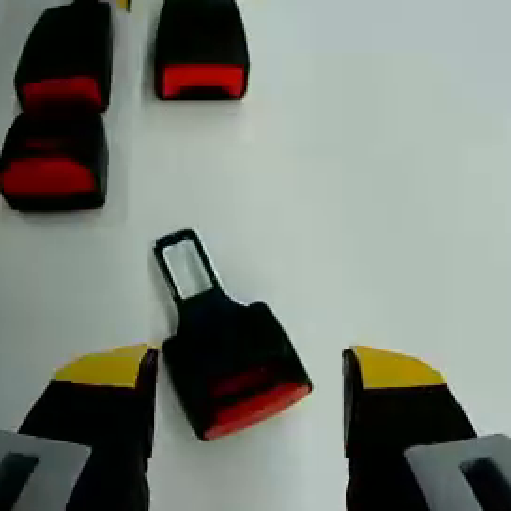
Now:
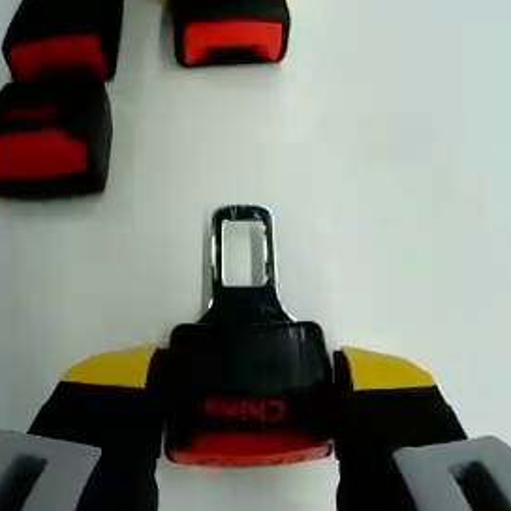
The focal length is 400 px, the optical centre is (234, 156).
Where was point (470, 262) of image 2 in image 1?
[408, 263]
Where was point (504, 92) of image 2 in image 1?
[446, 117]
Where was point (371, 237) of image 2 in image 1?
[321, 243]
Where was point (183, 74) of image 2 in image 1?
[161, 106]
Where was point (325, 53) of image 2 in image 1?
[286, 87]
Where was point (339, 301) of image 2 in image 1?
[295, 294]
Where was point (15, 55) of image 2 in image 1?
[26, 90]
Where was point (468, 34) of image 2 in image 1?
[416, 64]
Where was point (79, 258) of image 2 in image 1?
[84, 262]
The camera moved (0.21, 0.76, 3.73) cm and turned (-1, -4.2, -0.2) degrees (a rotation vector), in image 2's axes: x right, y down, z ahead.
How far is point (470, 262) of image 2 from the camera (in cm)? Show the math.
Same point in image 1: (408, 263)
Lens distortion: too large to triangulate
Depth: about 15.1 cm
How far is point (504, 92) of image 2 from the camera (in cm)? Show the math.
Same point in image 1: (446, 117)
Lens distortion: too large to triangulate
Depth: about 19.8 cm
